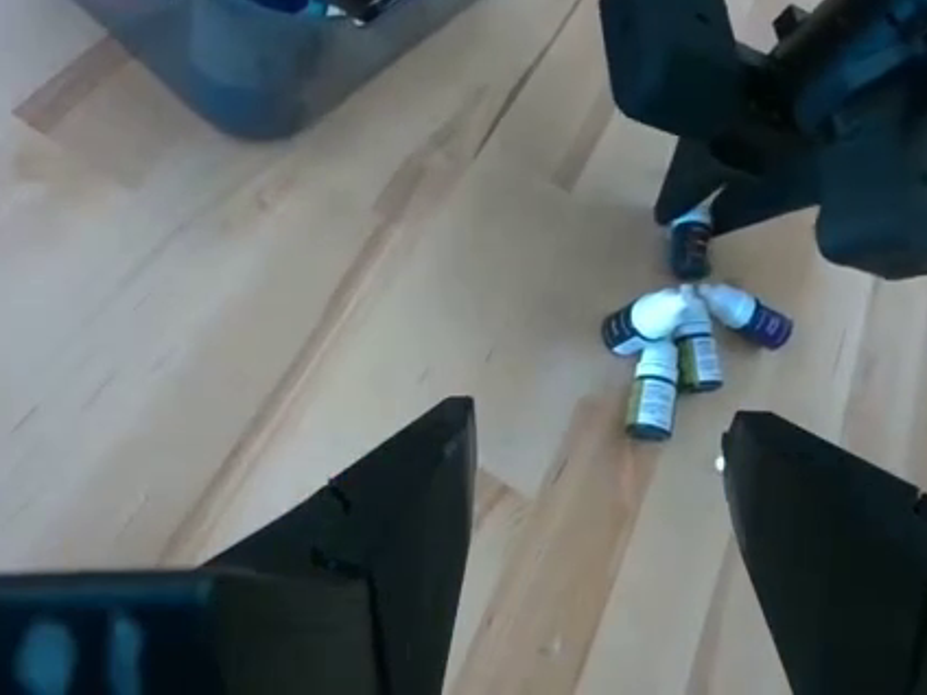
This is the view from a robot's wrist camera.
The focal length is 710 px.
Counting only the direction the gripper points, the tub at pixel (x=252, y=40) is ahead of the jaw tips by 5.2 inches.
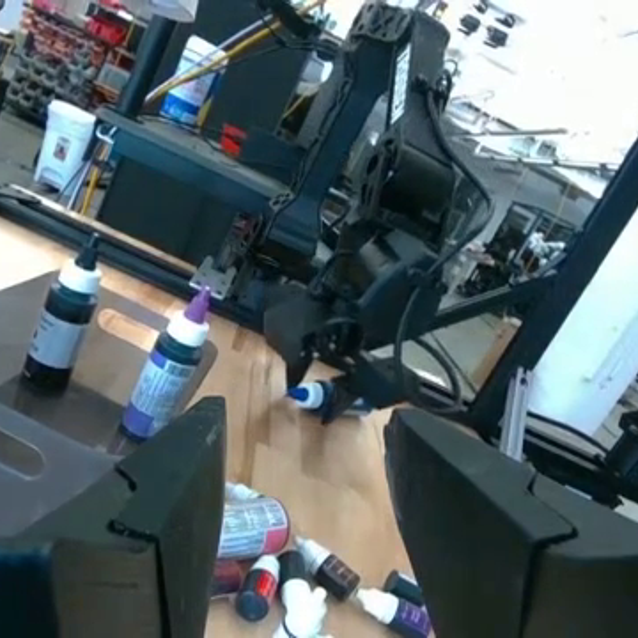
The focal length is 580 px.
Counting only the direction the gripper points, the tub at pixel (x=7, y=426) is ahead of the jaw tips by 5.5 inches.
